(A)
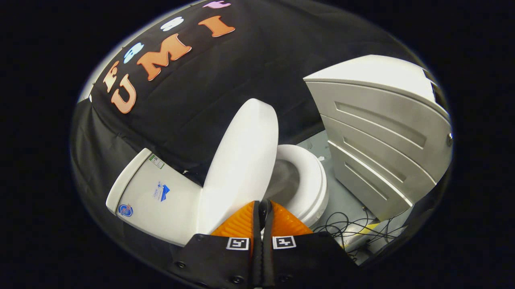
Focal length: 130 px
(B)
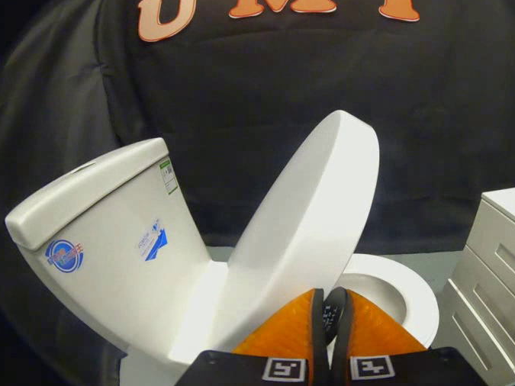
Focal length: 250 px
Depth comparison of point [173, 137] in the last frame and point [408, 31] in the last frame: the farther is point [173, 137] in the last frame.
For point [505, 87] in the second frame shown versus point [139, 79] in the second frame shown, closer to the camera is point [505, 87] in the second frame shown.
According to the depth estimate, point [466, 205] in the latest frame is 35.8 inches from the camera.
